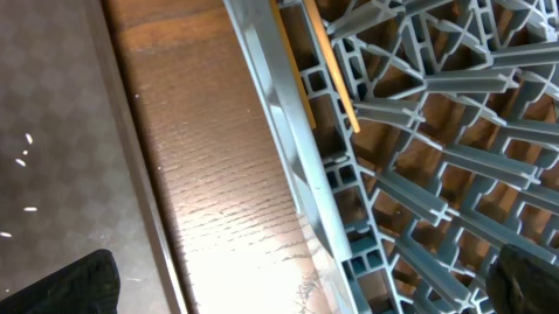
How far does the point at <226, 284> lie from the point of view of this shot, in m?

0.283 m

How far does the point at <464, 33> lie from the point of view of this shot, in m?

0.241 m

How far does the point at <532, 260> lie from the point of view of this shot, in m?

0.081 m

